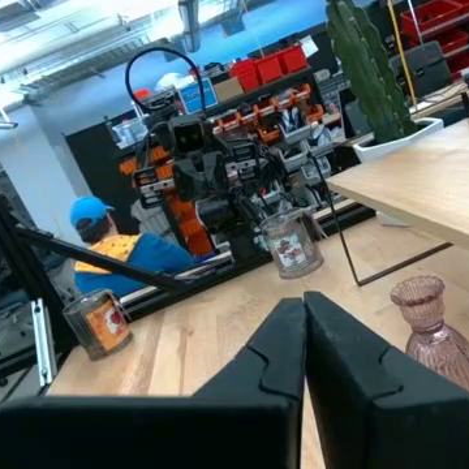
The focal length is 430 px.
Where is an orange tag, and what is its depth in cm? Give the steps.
Pixel: (106, 319)
Opposite edges: (97, 307), (120, 342)
Size in the image = √((120 - 97)² + (342 - 307)²) = 42 px
Actual size ≈ 6.7 cm
Distance from the camera = focal length · actual size / size in the image = 430 · 6.7 / 42 = 68.6 cm
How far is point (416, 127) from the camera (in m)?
0.663
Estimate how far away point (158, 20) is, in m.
4.244
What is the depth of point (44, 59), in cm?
419.6
